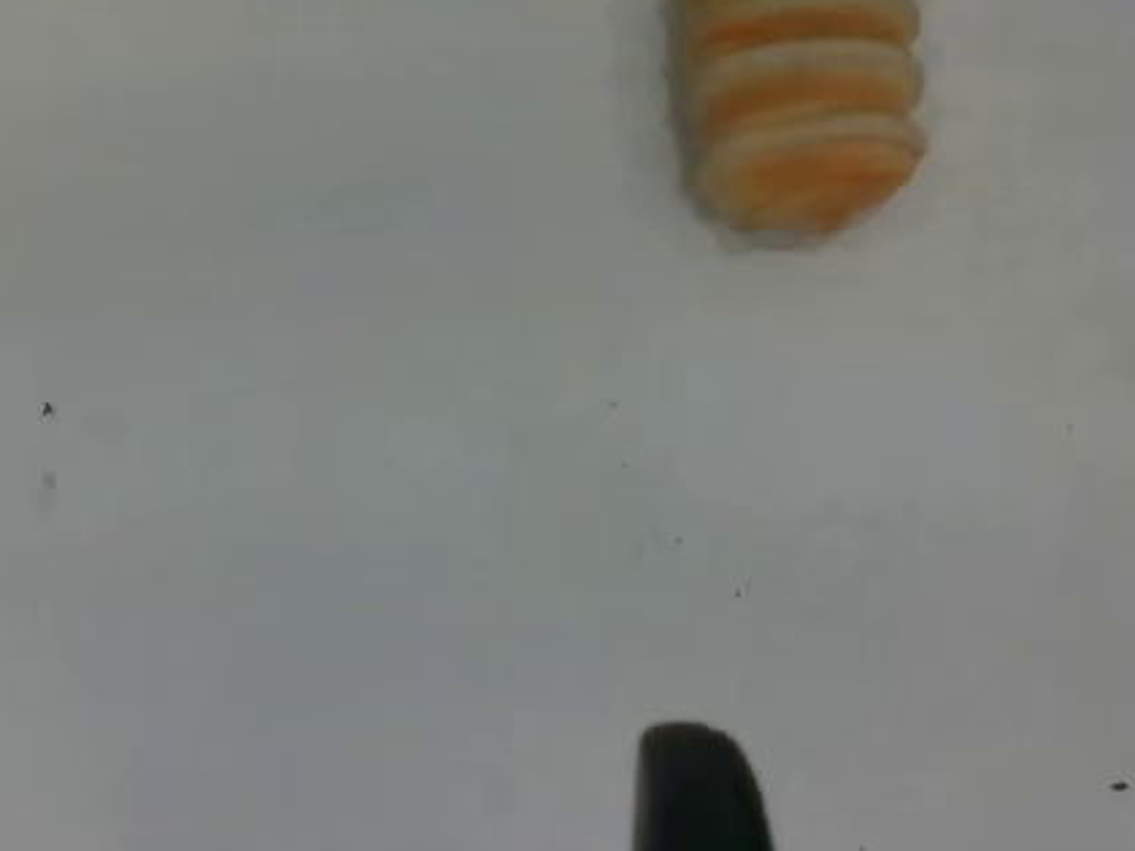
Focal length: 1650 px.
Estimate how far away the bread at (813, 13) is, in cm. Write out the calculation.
Physical size ≈ 6.4 cm
Endpoints: (676, 19), (917, 9)
Size in pixels = √((917 − 676)² + (19 − 9)²) = 241 px
Depth = focal length × physical size / size in pixels = 1650 × 6.4 / 241 = 43.8 cm
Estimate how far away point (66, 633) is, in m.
0.435
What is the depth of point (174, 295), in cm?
45.9
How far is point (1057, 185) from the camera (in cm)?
47.0
